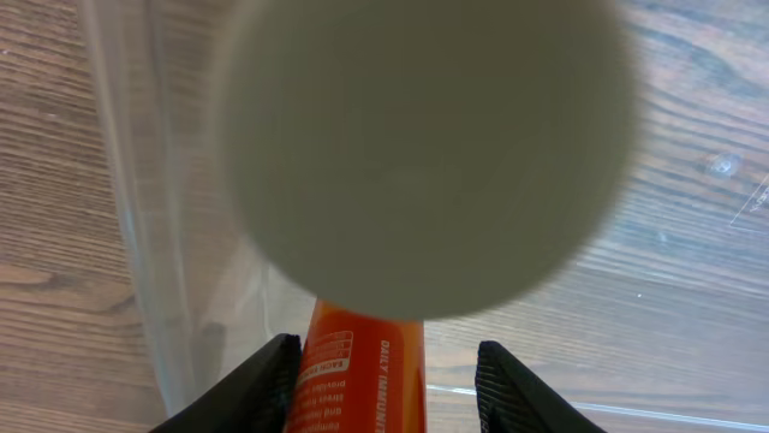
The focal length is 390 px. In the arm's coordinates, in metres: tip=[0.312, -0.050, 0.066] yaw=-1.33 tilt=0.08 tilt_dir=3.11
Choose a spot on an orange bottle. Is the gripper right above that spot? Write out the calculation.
Orange bottle: at (359, 373)
Spot straight below the gripper: (388, 209)
Gap right in the picture ≈ -0.004 m
Gap up in the picture ≈ 0.013 m, after correcting for the viewing angle (in raw pixels, the point is below the landing spot)
Picture right, in the arm's axes = (cos(yaw), sin(yaw)) = (cos(-1.33), sin(-1.33)) = (0.238, -0.971)
Picture up, in the arm's axes = (-sin(yaw), cos(yaw)) = (0.971, 0.238)
Move = gap right * picture right + gap up * picture up = -0.004 * (0.238, -0.971) + 0.013 * (0.971, 0.238) = (0.012, 0.007) m
Target = tip + move = (0.312, -0.050) + (0.012, 0.007) = (0.324, -0.043) m
Length of the move = sqrt(0.012^2 + 0.007^2) = 0.014 m
Lined up (within 0.02 m)? 0.014 < 0.02, so yes
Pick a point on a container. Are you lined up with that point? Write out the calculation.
Container: at (145, 241)
Spot straight below the gripper: (388, 209)
Gap right in the picture ≈ -0.107 m
Gap up in the picture ≈ -0.019 m
Picture right, in the arm's axes = (cos(yaw), sin(yaw)) = (cos(-1.33), sin(-1.33)) = (0.238, -0.971)
Picture up, in the arm's axes = (-sin(yaw), cos(yaw)) = (0.971, 0.238)
Move = gap right * picture right + gap up * picture up = -0.107 * (0.238, -0.971) + (-0.019) * (0.971, 0.238) = (-0.044, 0.099) m
Target = tip + move = (0.312, -0.050) + (-0.044, 0.099) = (0.268, 0.049) m
Length of the move = sqrt((-0.044)^2 + 0.099^2) = 0.108 m
Lined up (within 0.02 m)? 0.108 >= 0.02, so no
